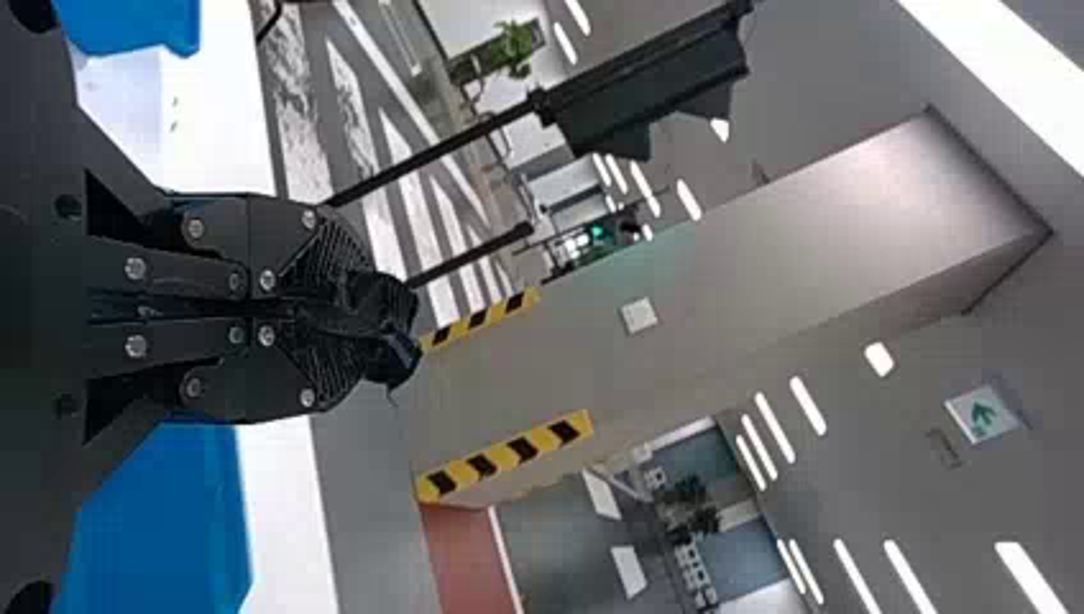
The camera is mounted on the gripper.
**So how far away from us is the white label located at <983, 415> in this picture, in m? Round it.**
2.7 metres

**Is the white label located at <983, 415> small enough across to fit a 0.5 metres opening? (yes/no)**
Yes

